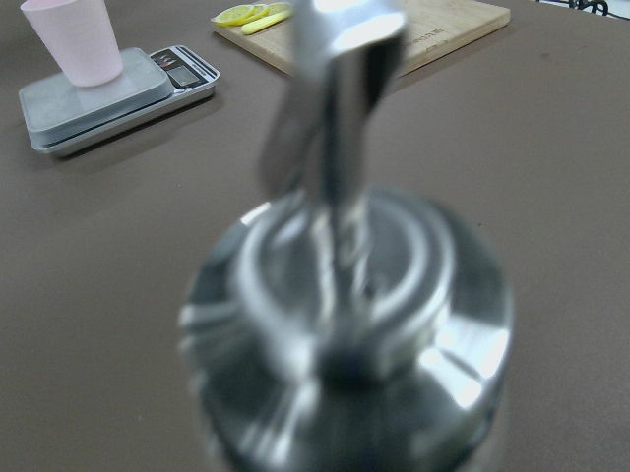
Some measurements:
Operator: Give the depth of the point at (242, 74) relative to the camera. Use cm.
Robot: 53.6 cm
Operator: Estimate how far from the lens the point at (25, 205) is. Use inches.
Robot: 16.1 in
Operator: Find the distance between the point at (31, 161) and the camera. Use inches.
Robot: 18.3 in
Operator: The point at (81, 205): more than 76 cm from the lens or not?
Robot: No
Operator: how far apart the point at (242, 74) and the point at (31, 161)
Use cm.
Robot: 24.6 cm
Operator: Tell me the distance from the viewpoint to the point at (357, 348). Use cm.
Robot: 25.7 cm
